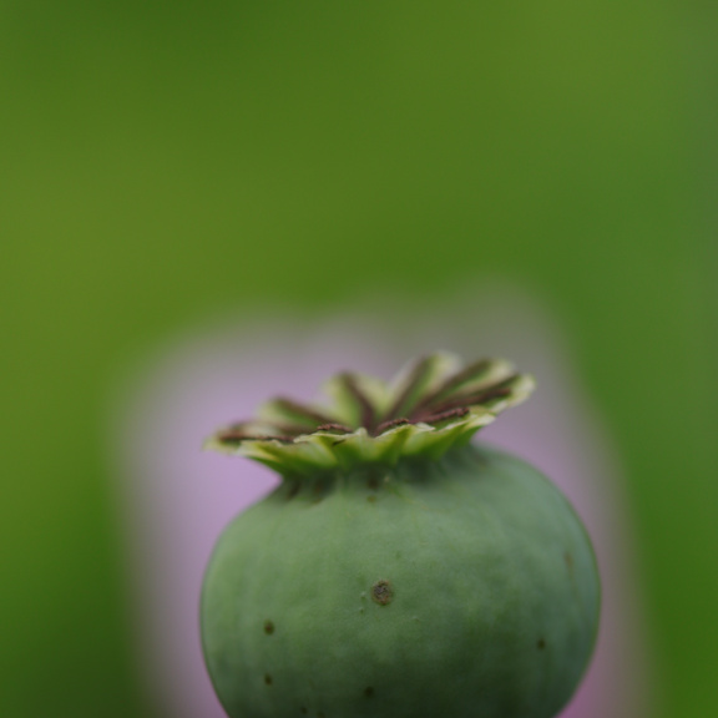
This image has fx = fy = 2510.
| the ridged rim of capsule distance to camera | 8.5 inches. |
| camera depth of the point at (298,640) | 7.8 inches. |
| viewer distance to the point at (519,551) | 7.8 inches. |
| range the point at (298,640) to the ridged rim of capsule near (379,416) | 1.1 inches. |
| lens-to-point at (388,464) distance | 7.9 inches. |
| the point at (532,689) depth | 8.0 inches. |
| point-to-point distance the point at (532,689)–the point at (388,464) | 0.9 inches. |
